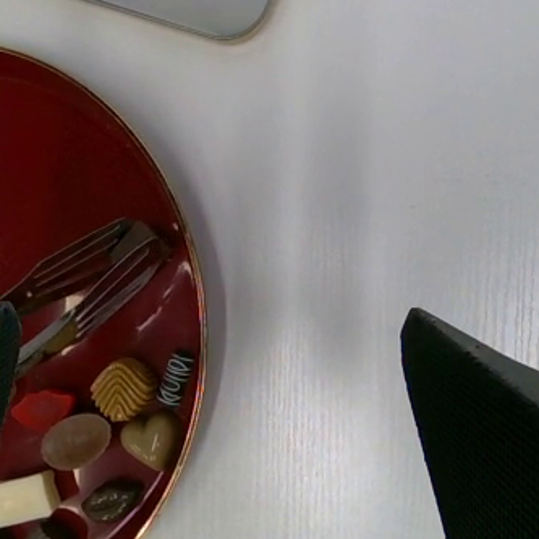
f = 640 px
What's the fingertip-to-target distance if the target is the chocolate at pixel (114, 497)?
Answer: 7.7 in
